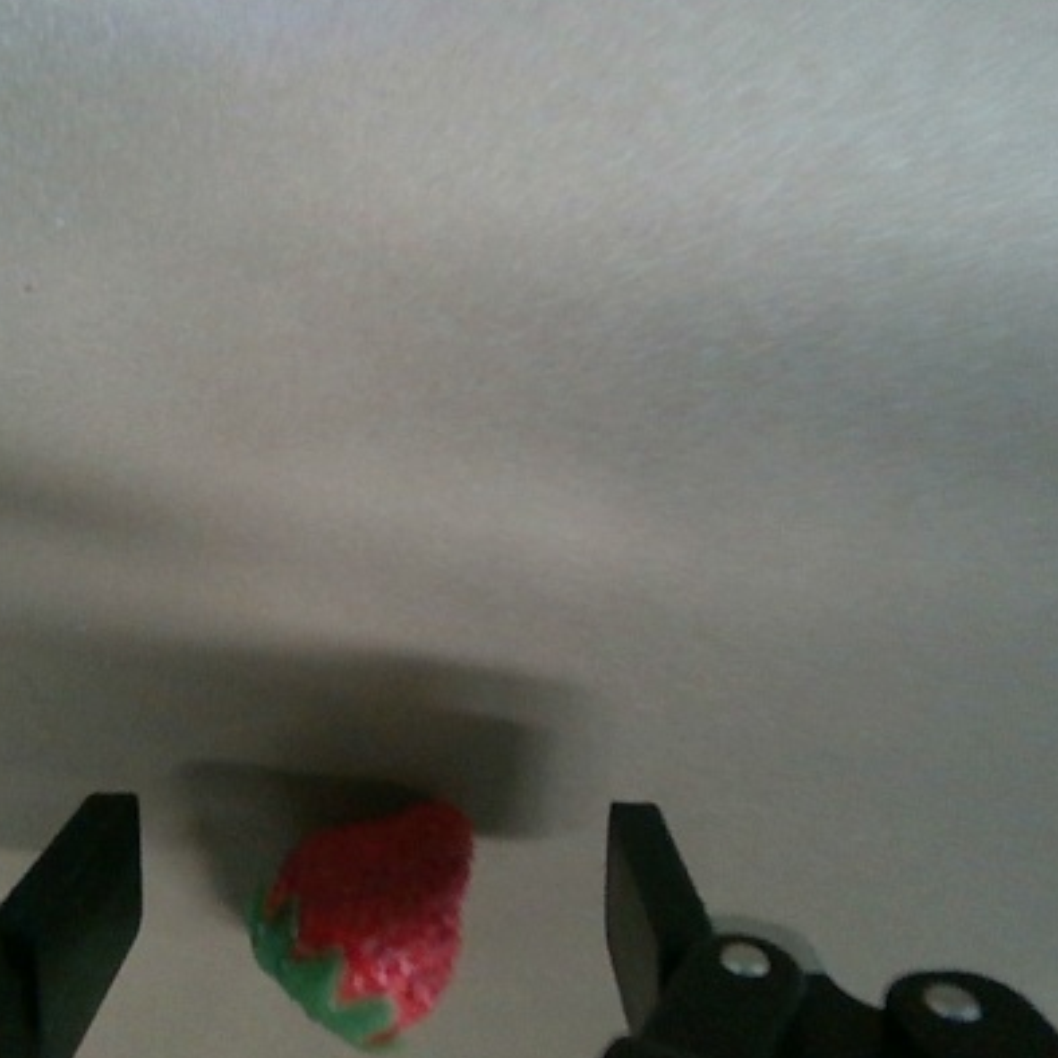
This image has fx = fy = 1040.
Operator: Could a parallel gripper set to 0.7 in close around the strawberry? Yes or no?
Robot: no
